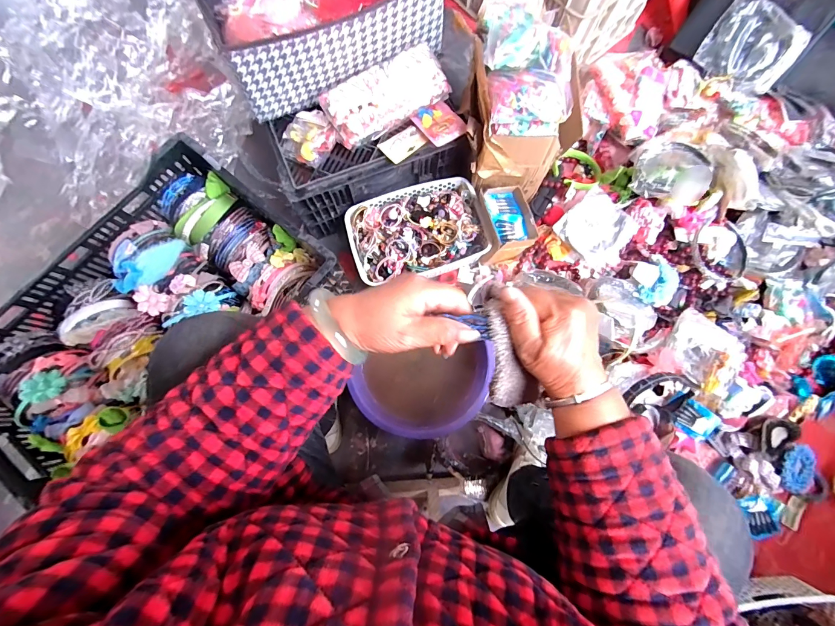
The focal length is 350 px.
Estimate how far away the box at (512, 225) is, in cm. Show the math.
Opposite edges: (508, 186), (508, 261)
Physical size ≈ 16.5 cm
Apparent size = 261 - 186 = 75 px
Depth = focal length * physical size / apparent size = 350 * 16.5 / 75 = 77.0 cm
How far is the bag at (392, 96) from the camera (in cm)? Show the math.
Opposite edges: (331, 124), (440, 67)
Physical size ≈ 23.2 cm
Apparent size = sqrt((440 - 331)^2 + (124 - 67)^2) = 123 px
Depth = focal length * physical size / apparent size = 350 * 23.2 / 123 = 66.0 cm
